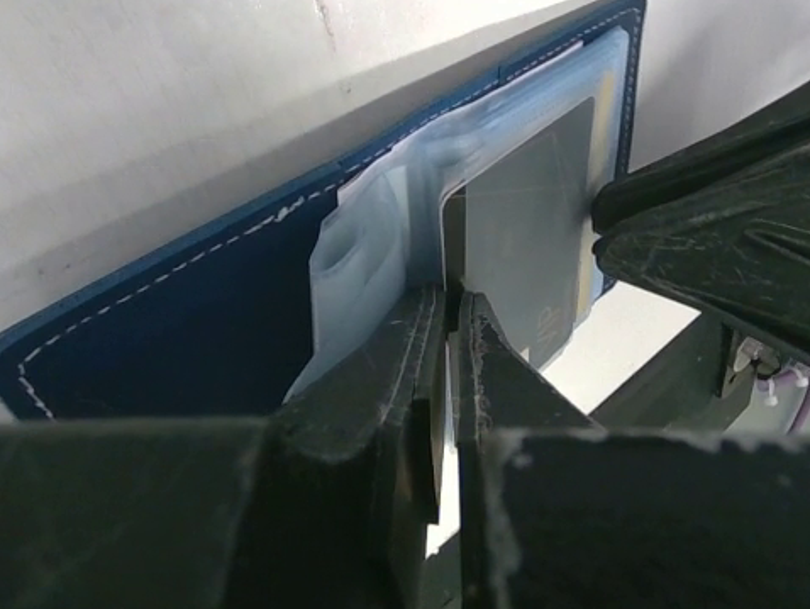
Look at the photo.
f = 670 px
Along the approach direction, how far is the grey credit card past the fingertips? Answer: About 2.3 centimetres
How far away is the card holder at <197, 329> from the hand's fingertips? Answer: About 5.5 centimetres
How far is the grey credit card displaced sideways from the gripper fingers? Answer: 1.3 centimetres to the right
